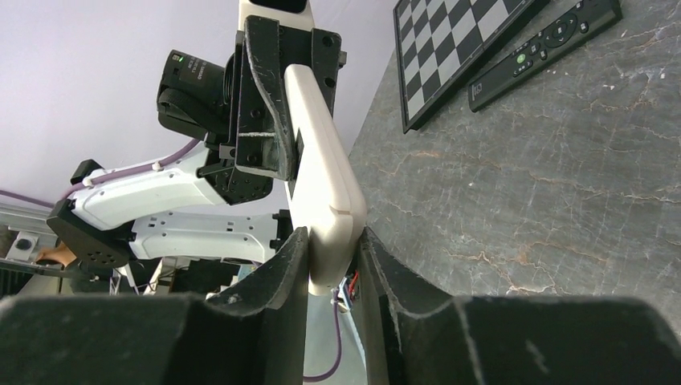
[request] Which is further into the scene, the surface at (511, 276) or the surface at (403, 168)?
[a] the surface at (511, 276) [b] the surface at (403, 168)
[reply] b
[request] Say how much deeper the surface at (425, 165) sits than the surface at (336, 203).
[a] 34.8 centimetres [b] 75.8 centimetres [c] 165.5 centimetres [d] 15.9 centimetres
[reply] a
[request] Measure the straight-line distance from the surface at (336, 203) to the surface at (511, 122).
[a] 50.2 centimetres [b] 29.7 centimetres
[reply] b
